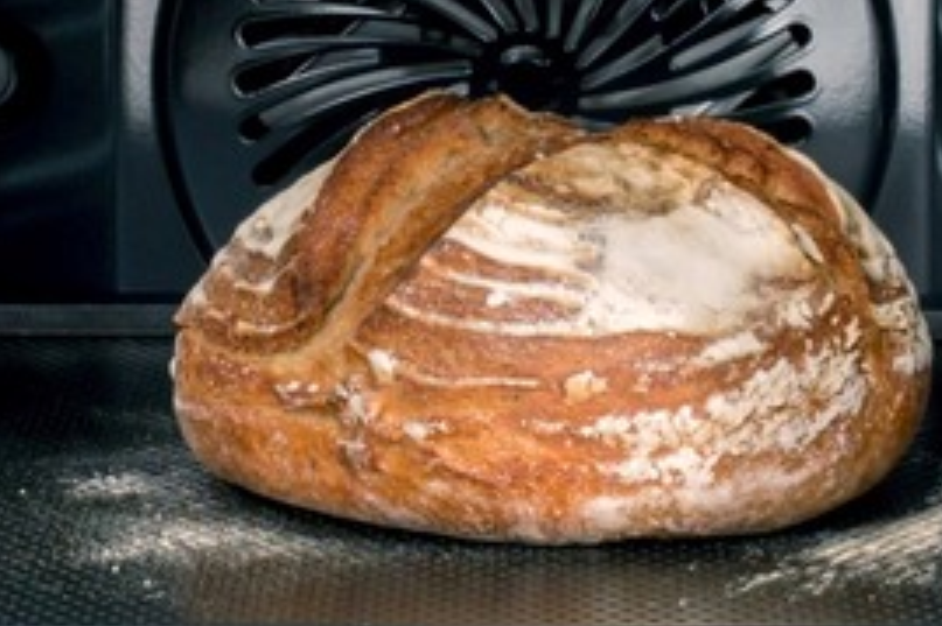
What is the true 3D distance from the round bread loaf located at (551, 333) to the baking tray located at (243, 571)? -> ~10 centimetres
Let me know the depth of the baking tray located at (243, 571). -> ~121 centimetres
I need the length of the round bread loaf located at (551, 333). -> ~19 centimetres
